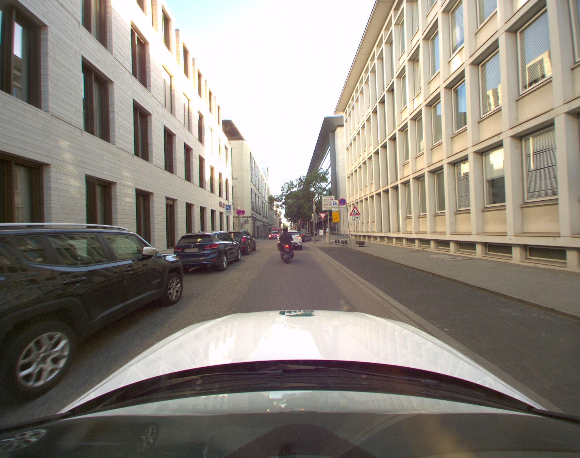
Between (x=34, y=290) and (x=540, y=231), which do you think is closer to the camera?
(x=34, y=290)

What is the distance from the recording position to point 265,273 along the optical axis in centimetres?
772

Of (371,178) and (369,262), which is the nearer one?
(369,262)

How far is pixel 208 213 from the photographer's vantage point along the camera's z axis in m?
18.7

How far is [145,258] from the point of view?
3.90 m

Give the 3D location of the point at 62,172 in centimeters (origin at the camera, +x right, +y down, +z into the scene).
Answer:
(-715, -168, 669)

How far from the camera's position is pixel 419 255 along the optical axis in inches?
379

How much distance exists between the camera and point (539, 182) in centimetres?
618

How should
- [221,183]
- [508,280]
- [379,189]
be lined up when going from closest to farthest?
[508,280] → [379,189] → [221,183]

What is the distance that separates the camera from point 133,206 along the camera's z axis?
9.73 meters

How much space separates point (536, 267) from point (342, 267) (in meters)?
5.45

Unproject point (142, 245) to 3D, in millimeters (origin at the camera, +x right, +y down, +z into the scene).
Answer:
(-2757, 326, 3943)

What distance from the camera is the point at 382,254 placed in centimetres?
1065

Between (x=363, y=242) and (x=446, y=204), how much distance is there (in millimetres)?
10074

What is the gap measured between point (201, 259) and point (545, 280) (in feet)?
30.8

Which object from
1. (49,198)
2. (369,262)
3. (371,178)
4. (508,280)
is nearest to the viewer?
(508,280)

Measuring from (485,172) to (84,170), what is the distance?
14.1m

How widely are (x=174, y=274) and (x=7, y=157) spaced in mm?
5570

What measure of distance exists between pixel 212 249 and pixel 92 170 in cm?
509

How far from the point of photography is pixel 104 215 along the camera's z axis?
879cm

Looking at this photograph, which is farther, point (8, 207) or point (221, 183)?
point (221, 183)

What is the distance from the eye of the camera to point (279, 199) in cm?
4270

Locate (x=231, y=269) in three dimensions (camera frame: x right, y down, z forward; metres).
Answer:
(-2.50, 1.65, 8.66)
